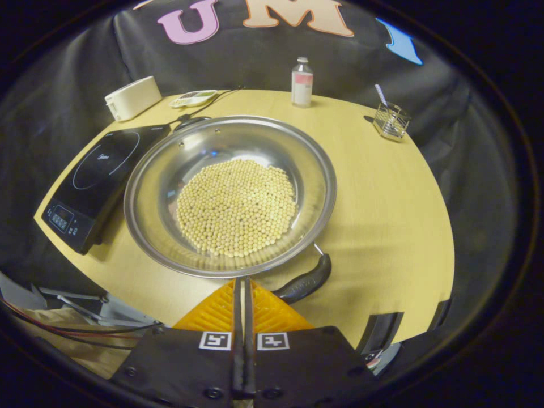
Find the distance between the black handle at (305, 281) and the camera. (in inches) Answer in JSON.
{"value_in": 6.9}
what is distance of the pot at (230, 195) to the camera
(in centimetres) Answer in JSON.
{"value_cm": 27.6}
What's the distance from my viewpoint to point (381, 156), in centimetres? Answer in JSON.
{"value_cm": 37.1}
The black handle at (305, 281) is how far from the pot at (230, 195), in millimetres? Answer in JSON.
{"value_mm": 179}
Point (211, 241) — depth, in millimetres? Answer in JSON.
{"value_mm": 229}
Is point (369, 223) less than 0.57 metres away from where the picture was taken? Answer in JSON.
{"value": true}
